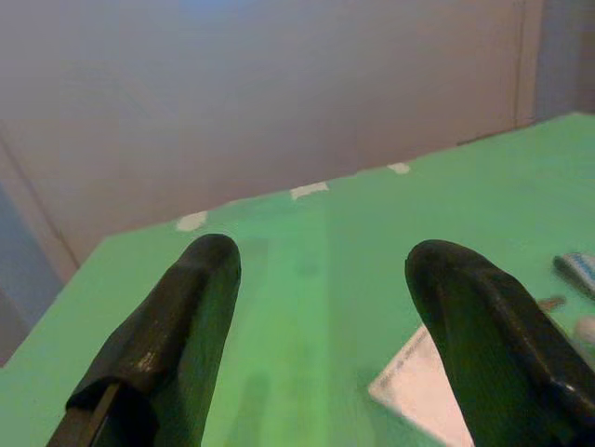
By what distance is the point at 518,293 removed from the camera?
6.9 centimetres

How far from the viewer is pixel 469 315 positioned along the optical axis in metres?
0.073

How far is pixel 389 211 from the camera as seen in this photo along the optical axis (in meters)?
0.363

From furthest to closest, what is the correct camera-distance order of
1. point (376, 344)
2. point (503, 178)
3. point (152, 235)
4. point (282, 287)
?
point (152, 235)
point (503, 178)
point (282, 287)
point (376, 344)

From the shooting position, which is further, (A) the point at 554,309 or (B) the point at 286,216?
(B) the point at 286,216

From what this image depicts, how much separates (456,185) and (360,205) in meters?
0.096

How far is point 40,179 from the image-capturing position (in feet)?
1.846

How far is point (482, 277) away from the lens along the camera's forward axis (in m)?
0.074

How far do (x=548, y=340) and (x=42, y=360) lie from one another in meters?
0.352

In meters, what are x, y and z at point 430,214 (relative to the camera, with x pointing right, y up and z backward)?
(0.115, 0.010, -0.338)

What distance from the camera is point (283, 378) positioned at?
21.8 cm

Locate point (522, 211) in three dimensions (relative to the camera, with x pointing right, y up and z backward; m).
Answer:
(0.178, 0.011, -0.304)

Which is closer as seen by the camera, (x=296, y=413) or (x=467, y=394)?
(x=467, y=394)

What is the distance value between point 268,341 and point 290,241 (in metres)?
0.127

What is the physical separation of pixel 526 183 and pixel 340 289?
206 millimetres

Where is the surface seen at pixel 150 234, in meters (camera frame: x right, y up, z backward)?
(-0.189, -0.011, -0.470)

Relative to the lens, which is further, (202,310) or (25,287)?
(25,287)

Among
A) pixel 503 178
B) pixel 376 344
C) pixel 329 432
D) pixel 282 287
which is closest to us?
pixel 329 432

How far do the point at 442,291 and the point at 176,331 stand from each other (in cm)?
5.6

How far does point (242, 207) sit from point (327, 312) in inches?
9.43

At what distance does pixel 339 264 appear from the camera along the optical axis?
0.304 m

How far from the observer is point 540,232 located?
0.274 metres

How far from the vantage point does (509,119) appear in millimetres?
705
